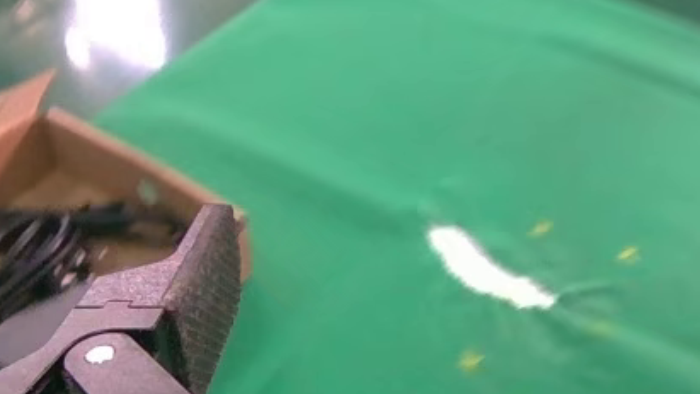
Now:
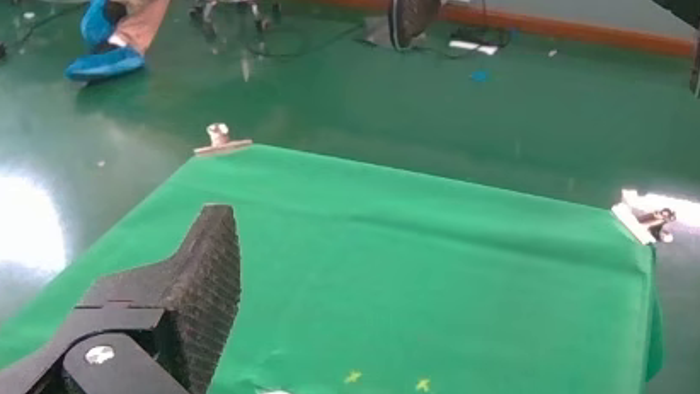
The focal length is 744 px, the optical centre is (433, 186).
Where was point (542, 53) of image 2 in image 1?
out of view
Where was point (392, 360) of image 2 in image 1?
[587, 217]
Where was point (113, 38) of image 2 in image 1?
out of view
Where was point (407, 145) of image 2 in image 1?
out of view
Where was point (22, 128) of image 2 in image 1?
out of view
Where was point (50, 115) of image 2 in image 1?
out of view
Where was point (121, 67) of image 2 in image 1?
out of view
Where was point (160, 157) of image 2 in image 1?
out of view
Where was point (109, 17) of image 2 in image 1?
out of view
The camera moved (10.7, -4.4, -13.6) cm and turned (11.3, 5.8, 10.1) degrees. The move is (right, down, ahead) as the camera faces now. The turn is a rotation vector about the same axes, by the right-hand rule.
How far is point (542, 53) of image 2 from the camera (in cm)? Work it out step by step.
Same point in image 1: out of view, so can't triangulate
Depth by eye ≈ 323.1 cm
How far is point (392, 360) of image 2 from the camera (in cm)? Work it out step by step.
Same point in image 1: (587, 217)
Lens distortion: small
Corrected for the turn = (587, 217) rotated by (-11.3, -5.8, -10.1) degrees = (529, 343)
Shift in x = 529 - 392 = 137 px
Pixels from centre = 529 - 433 = 96 px
Depth = (focal length × move right - pixels from centre × move ahead) / shift = (744 × 10.7 - 96 × (-13.6)) / 137 = (7960.8 - (-1305.6)) / 137 = 9266.4 / 137 = 67.6 cm
